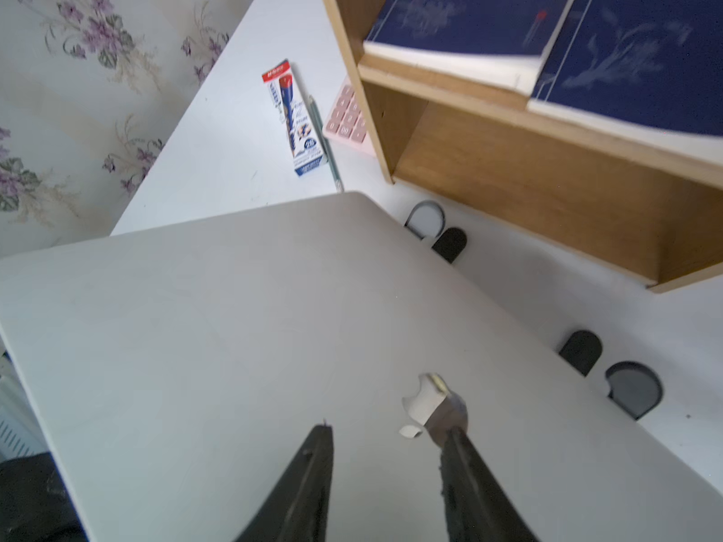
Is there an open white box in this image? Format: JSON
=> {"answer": false}
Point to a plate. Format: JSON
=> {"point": null}
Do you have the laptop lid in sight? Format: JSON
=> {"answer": true}
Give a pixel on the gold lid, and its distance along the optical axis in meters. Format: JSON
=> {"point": null, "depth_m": null}
